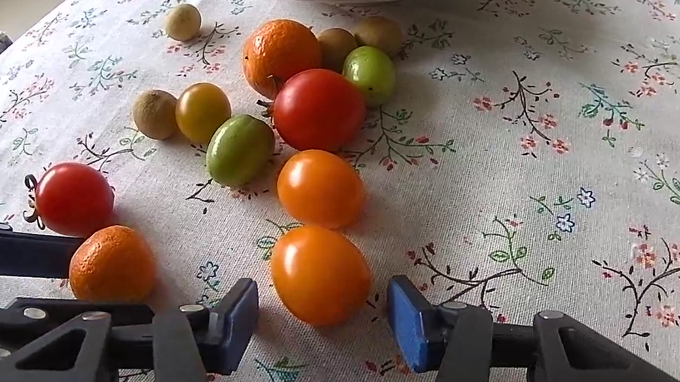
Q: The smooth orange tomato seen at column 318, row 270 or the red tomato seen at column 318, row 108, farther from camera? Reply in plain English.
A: The red tomato.
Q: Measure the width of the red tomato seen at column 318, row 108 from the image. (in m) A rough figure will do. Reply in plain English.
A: About 0.04 m across.
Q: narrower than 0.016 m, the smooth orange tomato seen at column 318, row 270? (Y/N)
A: N
